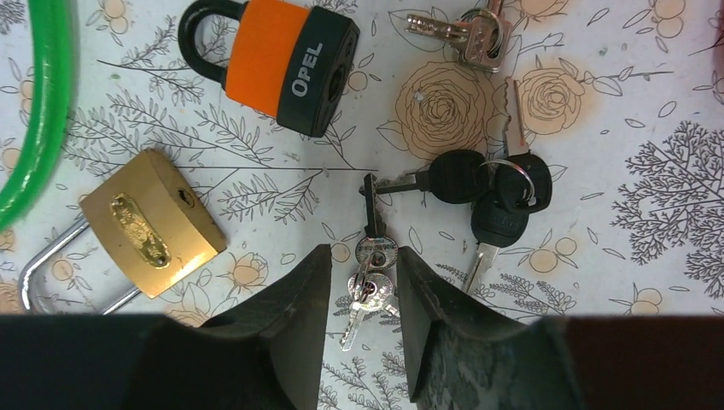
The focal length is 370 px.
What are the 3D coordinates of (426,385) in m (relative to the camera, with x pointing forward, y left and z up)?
(0.077, -0.013, -0.037)

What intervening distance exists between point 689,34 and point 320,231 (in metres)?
0.164

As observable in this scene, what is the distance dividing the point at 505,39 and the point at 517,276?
0.098 meters

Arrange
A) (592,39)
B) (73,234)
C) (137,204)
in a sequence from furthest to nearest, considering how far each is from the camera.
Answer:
(73,234) > (137,204) > (592,39)

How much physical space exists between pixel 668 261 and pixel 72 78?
0.912 feet

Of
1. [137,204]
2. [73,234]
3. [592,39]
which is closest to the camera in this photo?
[592,39]

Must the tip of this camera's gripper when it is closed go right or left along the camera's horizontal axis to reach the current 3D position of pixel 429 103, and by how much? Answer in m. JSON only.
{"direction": "right", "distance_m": 0.027}

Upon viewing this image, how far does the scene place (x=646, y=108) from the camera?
0.469 ft

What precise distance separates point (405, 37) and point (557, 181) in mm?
87

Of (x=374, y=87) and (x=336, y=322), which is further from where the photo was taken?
(x=336, y=322)

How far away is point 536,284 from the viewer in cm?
16.1

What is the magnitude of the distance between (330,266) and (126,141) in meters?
0.120

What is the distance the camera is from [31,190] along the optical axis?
0.584 ft

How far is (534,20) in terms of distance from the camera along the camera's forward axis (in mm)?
143

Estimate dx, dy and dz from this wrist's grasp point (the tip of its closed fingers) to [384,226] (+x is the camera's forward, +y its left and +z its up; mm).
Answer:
(16, -9, 10)

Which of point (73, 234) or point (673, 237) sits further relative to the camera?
point (73, 234)

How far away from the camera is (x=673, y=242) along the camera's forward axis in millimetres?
151

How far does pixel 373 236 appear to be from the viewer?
0.540 ft

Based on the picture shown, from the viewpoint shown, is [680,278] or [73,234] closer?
[680,278]

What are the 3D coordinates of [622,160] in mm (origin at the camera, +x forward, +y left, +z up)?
(148, -104, 20)

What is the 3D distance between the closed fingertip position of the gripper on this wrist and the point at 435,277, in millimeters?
46

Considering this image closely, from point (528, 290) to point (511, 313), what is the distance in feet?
0.042

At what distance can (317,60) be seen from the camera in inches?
5.21

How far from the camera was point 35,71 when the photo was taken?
163 millimetres

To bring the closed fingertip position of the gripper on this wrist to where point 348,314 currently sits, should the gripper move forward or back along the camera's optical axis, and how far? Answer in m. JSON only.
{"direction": "forward", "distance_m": 0.027}

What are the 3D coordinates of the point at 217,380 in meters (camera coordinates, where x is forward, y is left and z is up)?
(0.045, 0.018, -0.021)

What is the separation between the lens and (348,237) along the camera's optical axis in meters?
0.169
